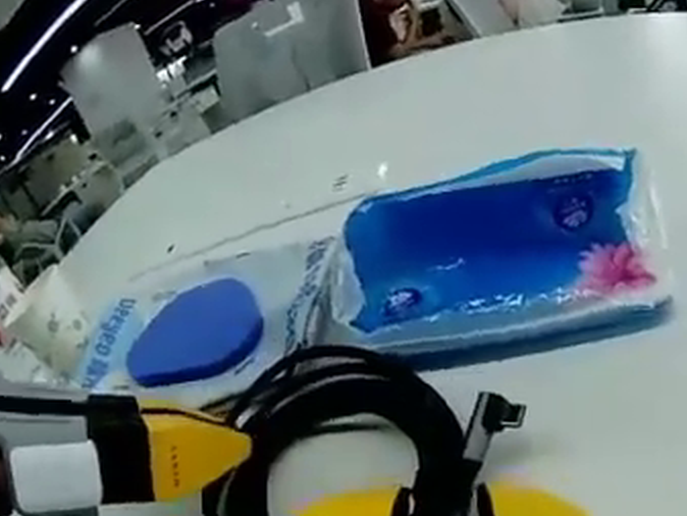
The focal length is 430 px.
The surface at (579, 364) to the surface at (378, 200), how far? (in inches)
roughly 4.4 inches
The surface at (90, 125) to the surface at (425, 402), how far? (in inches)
roughly 224.2 inches
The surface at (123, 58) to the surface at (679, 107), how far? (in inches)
roughly 230.2 inches
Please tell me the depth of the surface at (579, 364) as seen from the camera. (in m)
Its depth is about 0.146 metres.
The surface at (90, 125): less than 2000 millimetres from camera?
Nope
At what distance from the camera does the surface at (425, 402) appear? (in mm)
Roughly 147 millimetres from the viewpoint.
